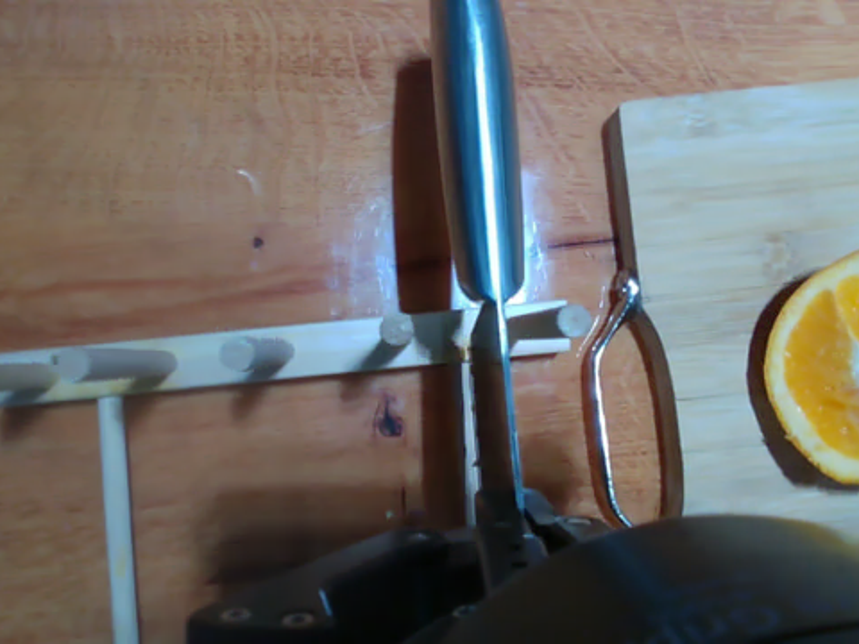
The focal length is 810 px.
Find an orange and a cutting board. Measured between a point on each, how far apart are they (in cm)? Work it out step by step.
Orange: pixel (840, 360), depth ≈ 26.7 cm
Cutting board: pixel (773, 177), depth ≈ 29.9 cm
Gap across the image ≈ 6.6 cm
Depth gap = 29.9 − 26.7 = 3.2 cm
Distance = √(gap across the image² + depth gap²) = √(6.6² + 3.2²) = 7.3 cm
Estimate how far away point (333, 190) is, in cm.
31.6
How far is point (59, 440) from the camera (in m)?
0.31
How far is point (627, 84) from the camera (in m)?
0.32
